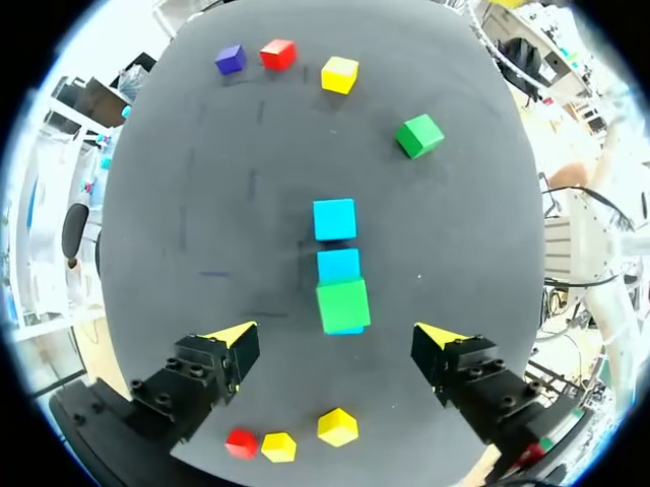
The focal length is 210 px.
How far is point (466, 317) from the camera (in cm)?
18.9
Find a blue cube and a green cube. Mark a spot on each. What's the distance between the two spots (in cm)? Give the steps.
Blue cube: pixel (335, 222), depth ≈ 16.0 cm
Green cube: pixel (420, 136), depth ≈ 16.2 cm
Offset across the image ≈ 11.2 cm
Depth offset = 16.2 - 16.0 = 0.2 cm
Total distance = √(offset across the image² + depth offset²) = √(11.2² + 0.2²) = 11.2 cm
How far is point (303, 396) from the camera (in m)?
0.184
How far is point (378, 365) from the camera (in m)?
0.187
